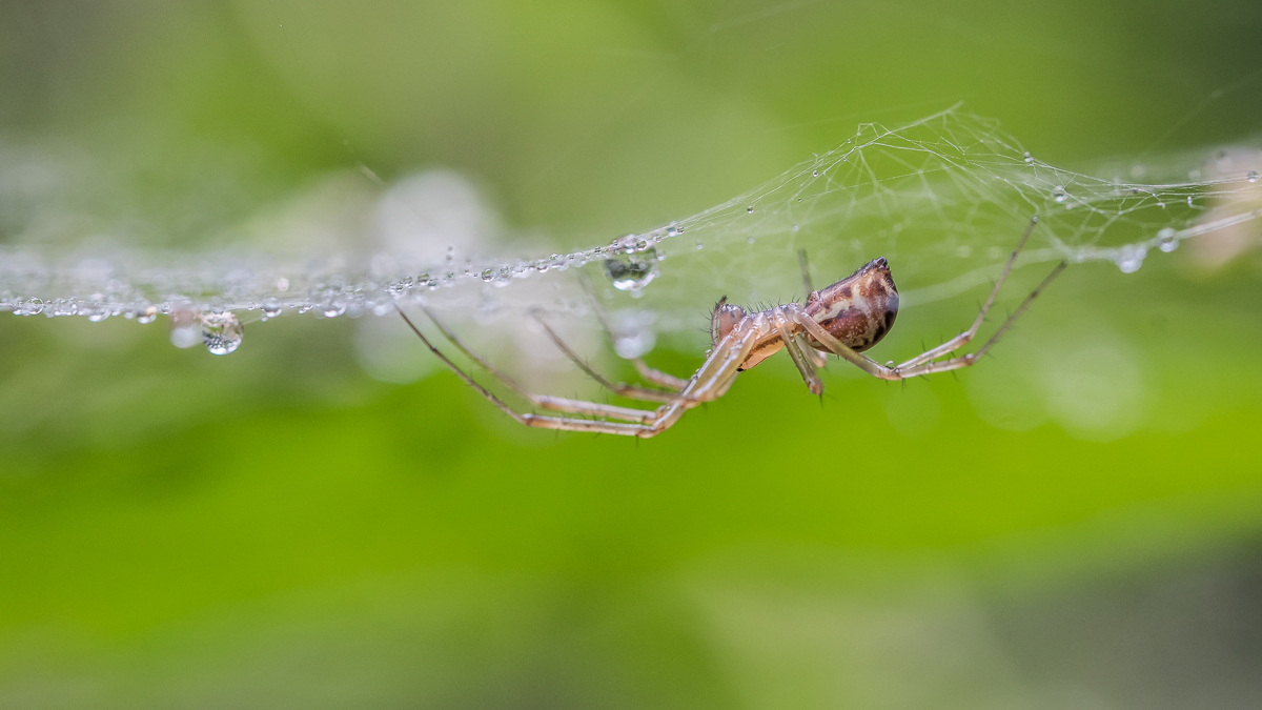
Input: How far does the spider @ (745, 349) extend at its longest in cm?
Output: 1.7
